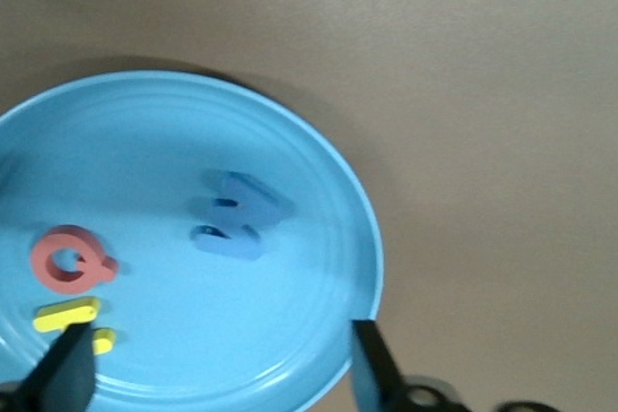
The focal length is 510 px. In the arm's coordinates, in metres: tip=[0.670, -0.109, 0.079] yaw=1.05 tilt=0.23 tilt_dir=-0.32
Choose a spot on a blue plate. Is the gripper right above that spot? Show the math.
Blue plate: at (232, 342)
Spot straight below the gripper: (223, 227)
Gap right in the picture ≈ 0.003 m
Gap up in the picture ≈ -0.070 m
Picture right, in the arm's axes = (cos(yaw), sin(yaw)) = (cos(1.05), sin(1.05)) = (0.498, 0.867)
Picture up, in the arm's axes = (-sin(yaw), cos(yaw)) = (-0.867, 0.498)
Move = gap right × picture right + gap up × picture up = 0.003 × (0.498, 0.867) + (-0.070) × (-0.867, 0.498) = (0.062, -0.032) m
Goal = tip + move = (0.670, -0.109) + (0.062, -0.032) = (0.732, -0.141) m
Length of the move = √(0.062² + (-0.032)²) = 0.070 m
Lined up (within 0.02 m)? 0.070 ≥ 0.02, so no
